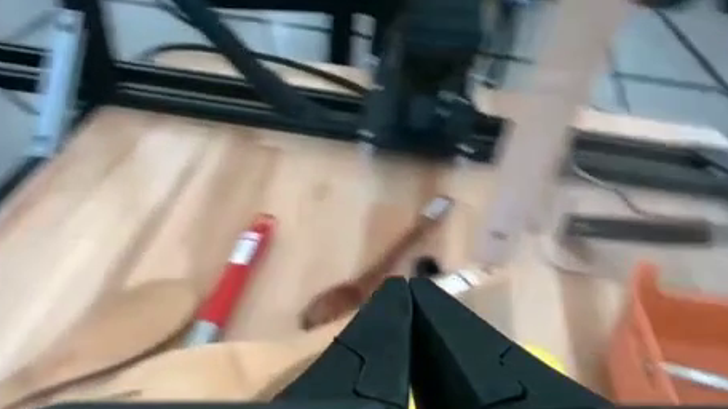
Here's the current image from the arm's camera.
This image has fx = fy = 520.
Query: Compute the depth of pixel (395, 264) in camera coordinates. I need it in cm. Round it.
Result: 45 cm.
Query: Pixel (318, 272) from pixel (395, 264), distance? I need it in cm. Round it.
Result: 7 cm.
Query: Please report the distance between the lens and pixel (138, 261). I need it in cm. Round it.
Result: 42 cm.
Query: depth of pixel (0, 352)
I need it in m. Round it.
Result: 0.35 m.
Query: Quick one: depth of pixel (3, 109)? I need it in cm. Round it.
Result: 58 cm.
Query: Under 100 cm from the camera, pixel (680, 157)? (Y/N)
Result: Y.
